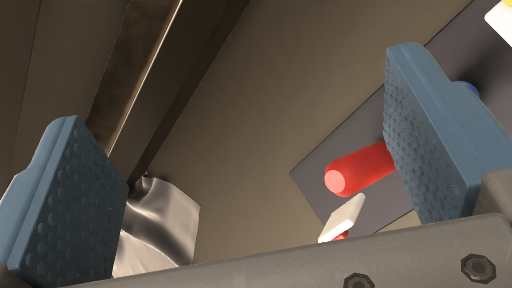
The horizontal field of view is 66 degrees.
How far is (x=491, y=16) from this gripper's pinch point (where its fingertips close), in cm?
12.8

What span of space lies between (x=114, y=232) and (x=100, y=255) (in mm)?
11

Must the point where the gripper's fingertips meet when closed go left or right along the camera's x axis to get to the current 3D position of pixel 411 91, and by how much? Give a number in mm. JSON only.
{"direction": "right", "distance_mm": 44}

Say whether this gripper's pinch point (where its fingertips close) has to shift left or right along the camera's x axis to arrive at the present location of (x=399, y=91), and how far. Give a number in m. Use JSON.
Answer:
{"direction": "right", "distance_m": 0.044}

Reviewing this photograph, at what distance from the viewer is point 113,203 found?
0.13 m

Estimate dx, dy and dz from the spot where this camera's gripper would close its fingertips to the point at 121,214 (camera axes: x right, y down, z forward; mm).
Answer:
(-42, 31, 7)

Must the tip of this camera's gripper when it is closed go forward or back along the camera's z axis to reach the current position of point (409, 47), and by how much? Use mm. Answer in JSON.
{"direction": "back", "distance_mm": 22}

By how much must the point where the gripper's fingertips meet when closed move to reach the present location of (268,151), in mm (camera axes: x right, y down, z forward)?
(18, 14, 280)

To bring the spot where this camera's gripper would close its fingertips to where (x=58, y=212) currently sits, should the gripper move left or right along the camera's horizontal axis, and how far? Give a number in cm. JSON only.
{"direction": "left", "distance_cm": 4.7}

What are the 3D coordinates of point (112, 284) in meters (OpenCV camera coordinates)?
(-0.025, 0.025, 0.069)

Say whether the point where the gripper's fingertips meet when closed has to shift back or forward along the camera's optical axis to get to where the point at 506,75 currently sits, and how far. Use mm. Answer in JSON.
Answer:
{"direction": "forward", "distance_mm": 113}

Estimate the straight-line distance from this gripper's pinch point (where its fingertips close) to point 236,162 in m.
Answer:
0.32

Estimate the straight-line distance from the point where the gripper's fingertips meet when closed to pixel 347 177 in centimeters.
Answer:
14.1

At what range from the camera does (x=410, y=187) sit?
0.381 feet

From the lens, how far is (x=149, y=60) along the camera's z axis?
35.2 cm

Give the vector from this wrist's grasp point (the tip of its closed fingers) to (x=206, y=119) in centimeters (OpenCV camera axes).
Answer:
(-5.4, -2.3, 34.0)

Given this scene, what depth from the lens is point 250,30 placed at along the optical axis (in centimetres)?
39.5

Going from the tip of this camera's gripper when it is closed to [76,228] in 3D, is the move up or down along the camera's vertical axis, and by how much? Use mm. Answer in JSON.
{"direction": "down", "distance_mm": 29}

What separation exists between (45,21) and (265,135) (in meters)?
0.23

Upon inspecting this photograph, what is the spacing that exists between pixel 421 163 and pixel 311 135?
26.9cm
